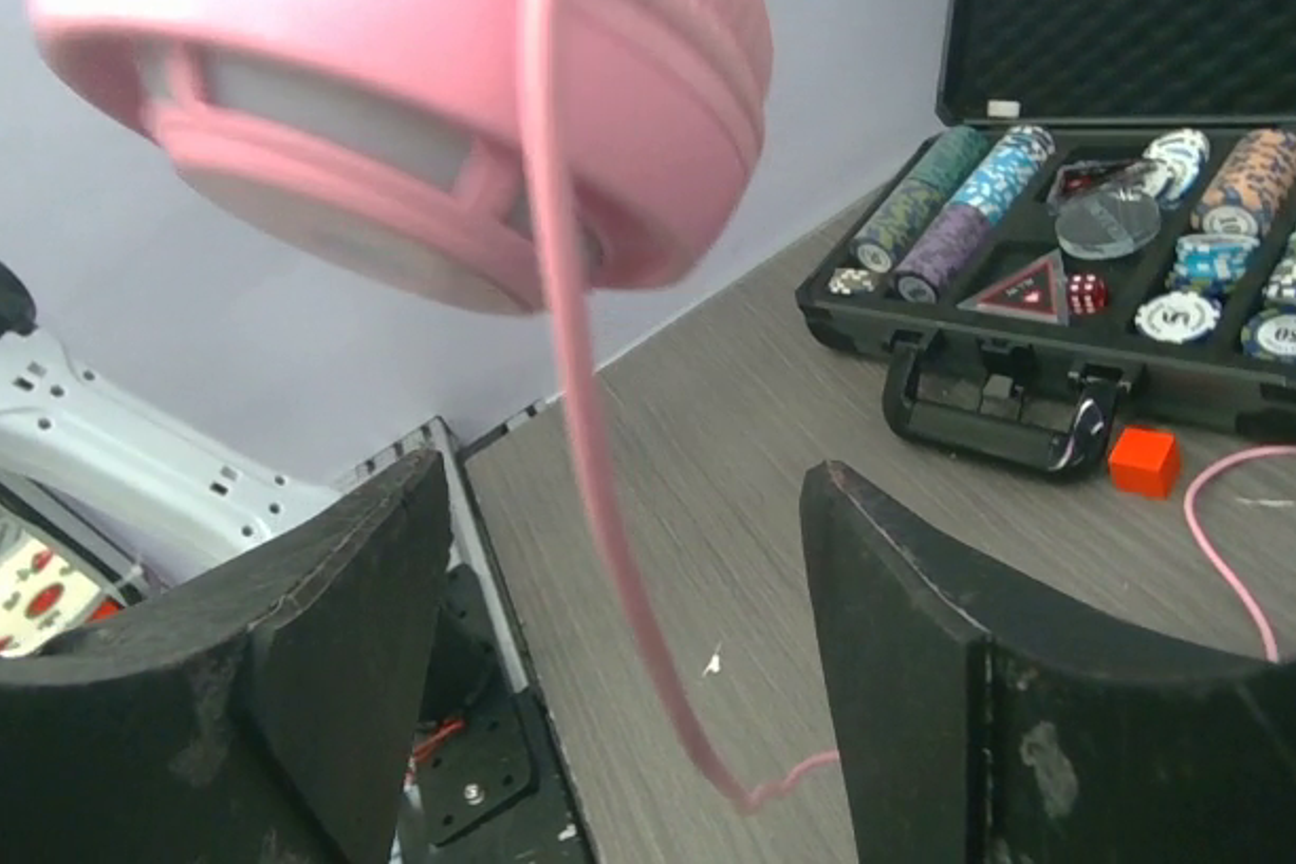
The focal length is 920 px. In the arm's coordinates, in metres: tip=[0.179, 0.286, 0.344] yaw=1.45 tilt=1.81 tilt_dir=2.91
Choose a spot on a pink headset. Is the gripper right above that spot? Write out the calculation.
Pink headset: at (430, 49)
Where the gripper would land: (621, 478)
Gap right in the image ≈ 0.013 m (measured in the arm's xy plane; from this camera angle, the point appears left of the landing spot)
Gap up in the image ≈ -0.018 m (measured in the arm's xy plane; from this camera angle, the point appears above the landing spot)
Image right, in the arm's axes = (cos(yaw), sin(yaw)) = (cos(1.45), sin(1.45)) = (0.121, 0.993)
Image up, in the arm's axes = (-sin(yaw), cos(yaw)) = (-0.993, 0.121)
Move = gap right × image right + gap up × image up = 0.013 × (0.121, 0.993) + (-0.018) × (-0.993, 0.121) = (0.019, 0.011) m
New position = tip + move = (0.179, 0.286) + (0.019, 0.011) = (0.198, 0.297) m
Distance to move = √(0.019² + 0.011²) = 0.022 m
Lined up (within 0.02 m)? 0.022 ≥ 0.02, so no
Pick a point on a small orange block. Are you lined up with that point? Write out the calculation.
Small orange block: at (1146, 453)
Where the gripper would land: (621, 478)
Gap right in the image ≈ 0.158 m
Gap up in the image ≈ 0.242 m
Image right, in the arm's axes = (cos(yaw), sin(yaw)) = (cos(1.45), sin(1.45)) = (0.121, 0.993)
Image up, in the arm's axes = (-sin(yaw), cos(yaw)) = (-0.993, 0.121)
Move = gap right × image right + gap up × image up = 0.158 × (0.121, 0.993) + 0.242 × (-0.993, 0.121) = (-0.221, 0.186) m
New position = tip + move = (0.179, 0.286) + (-0.221, 0.186) = (-0.042, 0.472) m
Distance to move = √((-0.221)² + 0.186²) = 0.289 m
Lined up (within 0.02 m)? 0.289 ≥ 0.02, so no
